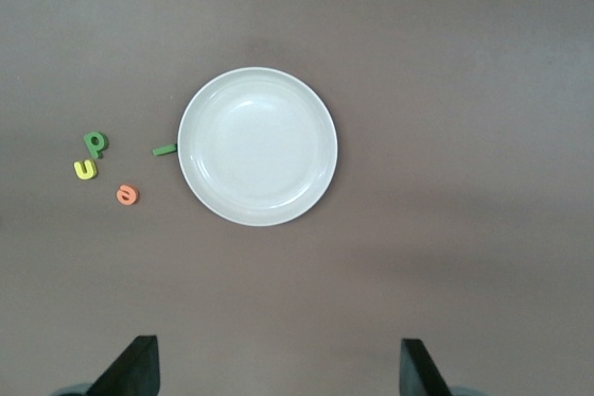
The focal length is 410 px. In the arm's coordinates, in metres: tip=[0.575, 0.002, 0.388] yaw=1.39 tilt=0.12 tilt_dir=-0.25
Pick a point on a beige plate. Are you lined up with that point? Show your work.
Beige plate: pixel (257, 145)
Going straight down, the gripper lands at: (301, 177)
Offset right in the picture ≈ -0.055 m
Offset up in the picture ≈ 0.040 m
Picture right, in the arm's axes = (cos(yaw), sin(yaw)) = (cos(1.39), sin(1.39)) = (0.180, 0.984)
Picture up, in the arm's axes = (-sin(yaw), cos(yaw)) = (-0.984, 0.180)
Move = offset right × picture right + offset up × picture up = -0.055 × (0.180, 0.984) + 0.040 × (-0.984, 0.180) = (-0.049, -0.047) m
Target = tip + move = (0.575, 0.002) + (-0.049, -0.047) = (0.526, -0.045) m
Distance to move = √((-0.049)² + (-0.047)²) = 0.068 m
Lined up (within 0.02 m)? 0.068 ≥ 0.02, so no
